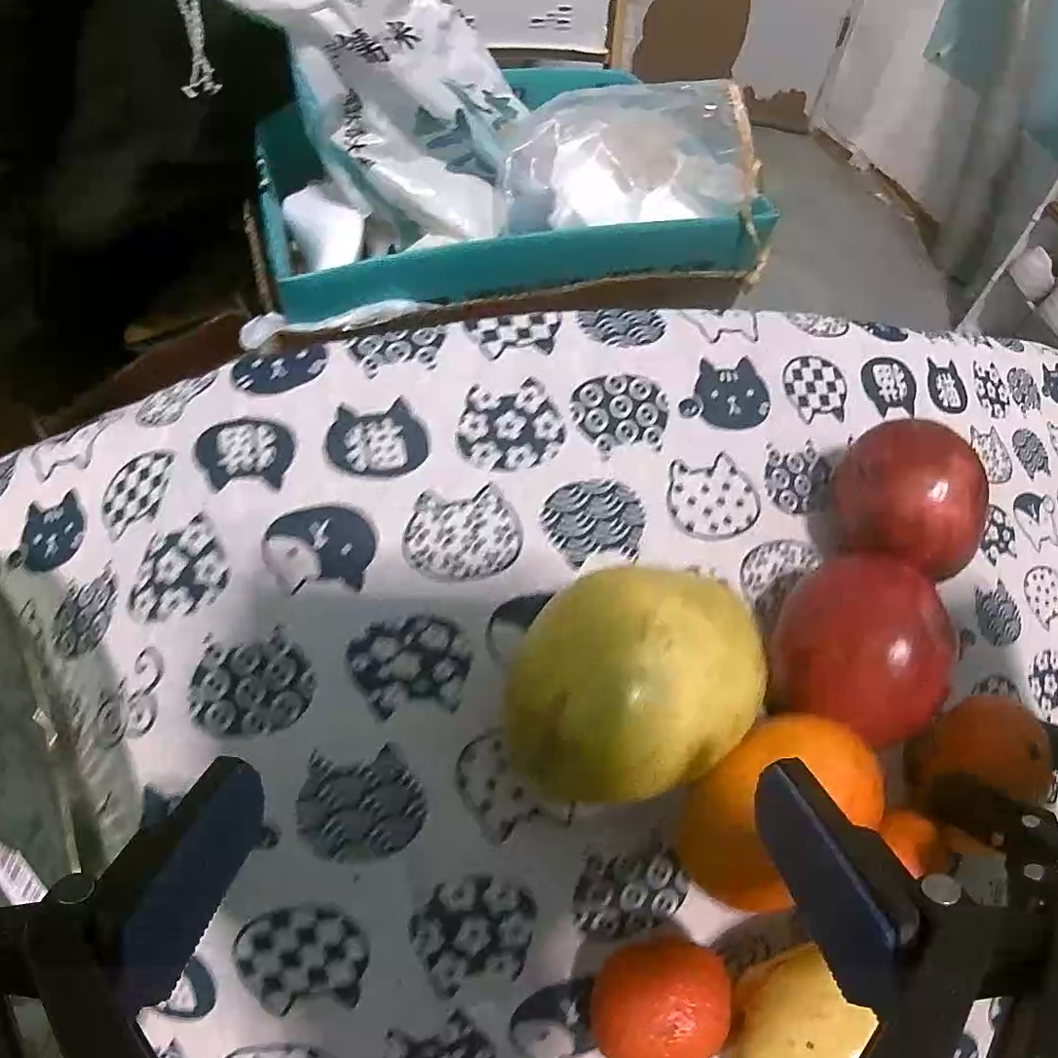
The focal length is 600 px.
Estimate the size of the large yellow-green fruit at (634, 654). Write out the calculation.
Real size ≈ 6.0 cm
Edges: (634, 567), (634, 800)
Size in the image = 800 - 567 = 233 px
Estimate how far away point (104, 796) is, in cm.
15.8
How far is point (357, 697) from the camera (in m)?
0.181
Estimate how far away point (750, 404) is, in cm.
24.1
